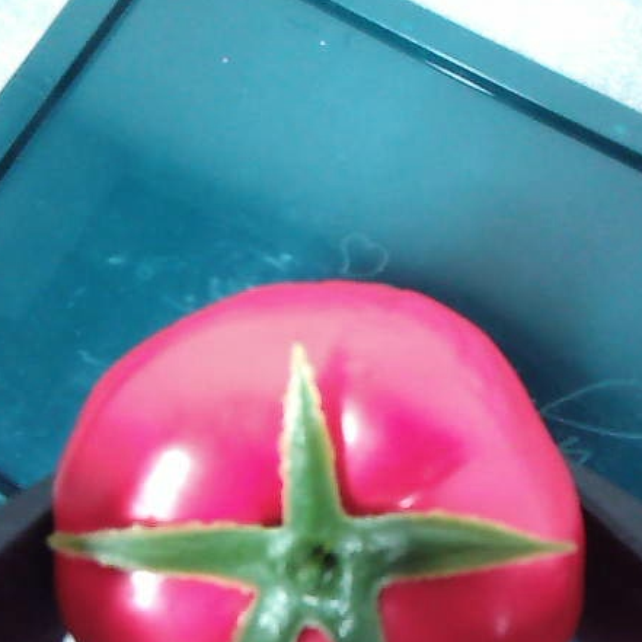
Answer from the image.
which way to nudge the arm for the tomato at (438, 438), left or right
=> Right
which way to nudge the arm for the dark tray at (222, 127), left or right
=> Left
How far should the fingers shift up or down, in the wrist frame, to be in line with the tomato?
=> Up by 3.2 centimetres
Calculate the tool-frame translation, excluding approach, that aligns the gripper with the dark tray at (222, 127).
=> Left by 2.5 centimetres and up by 5.5 centimetres
